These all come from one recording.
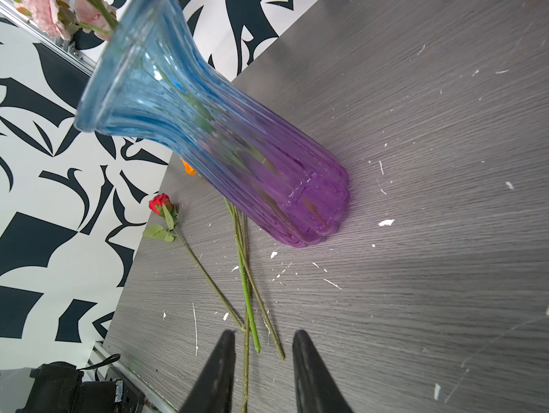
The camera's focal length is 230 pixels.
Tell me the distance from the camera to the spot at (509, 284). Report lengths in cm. 14.7
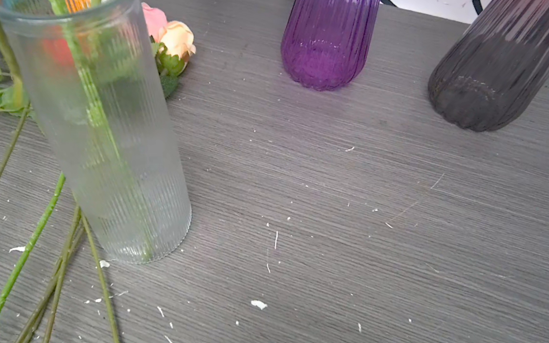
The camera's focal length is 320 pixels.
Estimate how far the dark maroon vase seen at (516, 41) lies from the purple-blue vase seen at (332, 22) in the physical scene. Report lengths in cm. 17.1
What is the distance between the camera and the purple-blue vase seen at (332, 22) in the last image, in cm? 35.8
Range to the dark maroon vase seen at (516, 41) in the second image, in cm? 34.3
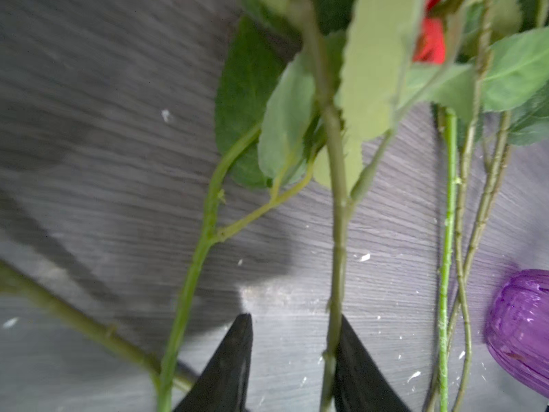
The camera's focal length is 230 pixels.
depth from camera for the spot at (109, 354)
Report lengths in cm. 8.7
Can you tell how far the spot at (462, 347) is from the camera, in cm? 21.7
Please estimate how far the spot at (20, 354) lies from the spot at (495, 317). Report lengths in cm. 33.1
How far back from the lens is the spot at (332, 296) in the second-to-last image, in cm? 27.7
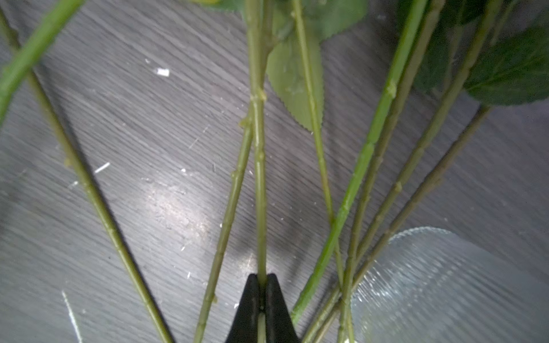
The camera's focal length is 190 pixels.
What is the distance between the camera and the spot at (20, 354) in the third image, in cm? 7.7
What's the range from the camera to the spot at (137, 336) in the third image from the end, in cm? 23.5
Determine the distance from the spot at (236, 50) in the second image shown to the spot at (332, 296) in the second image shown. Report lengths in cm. 32.6
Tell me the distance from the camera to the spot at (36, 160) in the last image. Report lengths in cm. 10.1
